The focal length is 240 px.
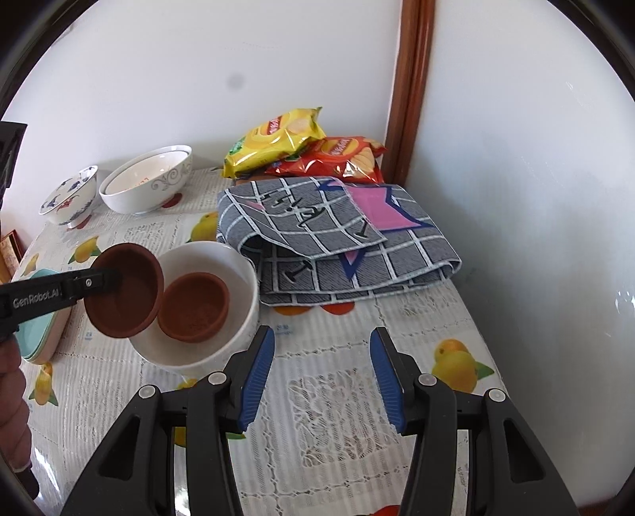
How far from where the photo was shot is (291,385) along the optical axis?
7.37 inches

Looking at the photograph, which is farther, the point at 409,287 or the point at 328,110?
the point at 328,110

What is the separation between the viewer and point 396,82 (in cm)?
40.6

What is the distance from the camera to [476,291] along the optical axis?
1.231 feet

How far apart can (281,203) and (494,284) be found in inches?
13.87

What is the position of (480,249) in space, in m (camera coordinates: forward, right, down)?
(0.356, 0.270, -0.036)

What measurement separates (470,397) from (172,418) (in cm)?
10.5

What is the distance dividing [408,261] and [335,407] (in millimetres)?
158

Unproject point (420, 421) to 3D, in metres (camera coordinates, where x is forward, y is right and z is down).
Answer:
(0.062, 0.031, 0.048)

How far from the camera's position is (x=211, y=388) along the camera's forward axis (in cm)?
6.9

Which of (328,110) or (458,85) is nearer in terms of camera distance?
(458,85)

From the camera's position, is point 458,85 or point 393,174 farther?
point 393,174

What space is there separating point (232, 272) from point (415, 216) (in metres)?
0.227

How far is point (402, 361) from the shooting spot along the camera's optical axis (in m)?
0.087

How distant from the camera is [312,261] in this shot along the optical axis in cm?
25.3

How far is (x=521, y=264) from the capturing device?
272 mm

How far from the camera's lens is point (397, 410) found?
69mm

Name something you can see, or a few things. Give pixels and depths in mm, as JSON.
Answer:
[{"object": "grey cloth", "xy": [337, 254], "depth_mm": 260}, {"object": "white bowl", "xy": [242, 278], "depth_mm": 197}, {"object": "brown clay bowl", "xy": [123, 296], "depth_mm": 142}]
